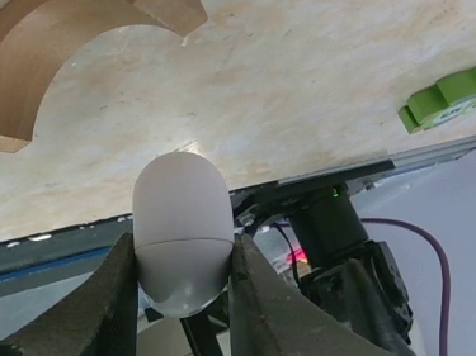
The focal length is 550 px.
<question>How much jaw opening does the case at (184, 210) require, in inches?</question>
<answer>around 0.9 inches</answer>
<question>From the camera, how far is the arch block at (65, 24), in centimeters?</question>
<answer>around 15.0 centimeters</answer>
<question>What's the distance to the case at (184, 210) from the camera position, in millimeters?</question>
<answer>around 128 millimeters</answer>
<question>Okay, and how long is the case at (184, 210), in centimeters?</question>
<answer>around 4.0 centimeters</answer>
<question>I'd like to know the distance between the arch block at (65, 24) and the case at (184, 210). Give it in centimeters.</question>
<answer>around 6.3 centimeters</answer>
